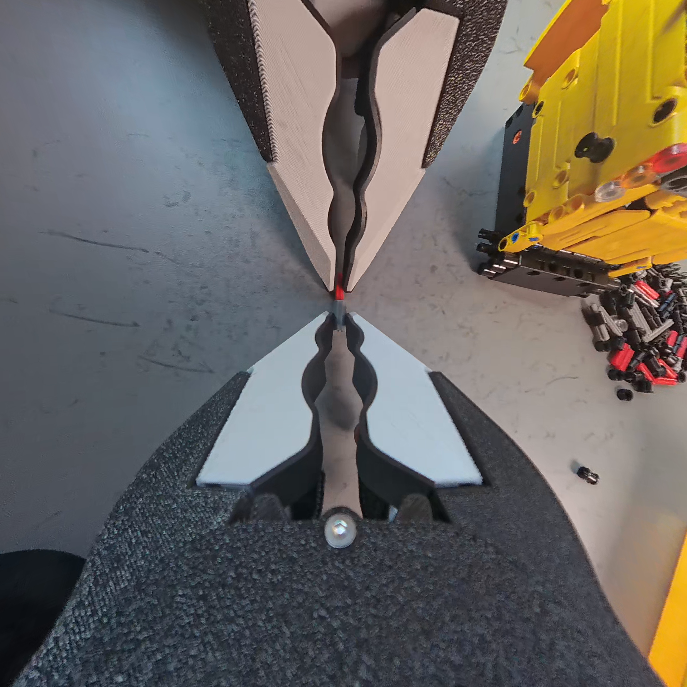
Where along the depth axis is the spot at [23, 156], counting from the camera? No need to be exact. 14cm.
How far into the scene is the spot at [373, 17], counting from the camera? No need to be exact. 10cm.
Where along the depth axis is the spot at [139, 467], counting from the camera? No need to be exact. 13cm.
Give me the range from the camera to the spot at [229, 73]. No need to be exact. 9cm.
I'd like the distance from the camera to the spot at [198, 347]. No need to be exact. 14cm.
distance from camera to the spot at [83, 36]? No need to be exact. 15cm.
